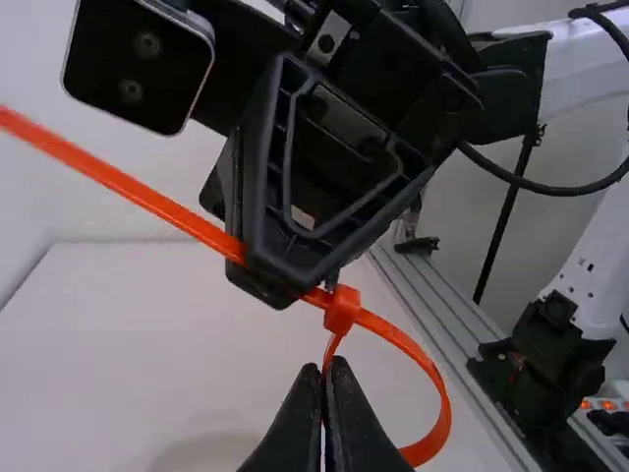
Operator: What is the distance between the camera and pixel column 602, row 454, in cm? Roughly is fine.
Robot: 44 cm.
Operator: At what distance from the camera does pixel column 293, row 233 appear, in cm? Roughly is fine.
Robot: 9 cm.
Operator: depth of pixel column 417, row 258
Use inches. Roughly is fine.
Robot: 33 in.
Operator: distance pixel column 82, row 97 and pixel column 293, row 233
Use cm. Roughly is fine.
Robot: 11 cm.
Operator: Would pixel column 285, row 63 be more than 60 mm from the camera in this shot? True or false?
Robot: True.
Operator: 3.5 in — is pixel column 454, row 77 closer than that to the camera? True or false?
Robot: False.
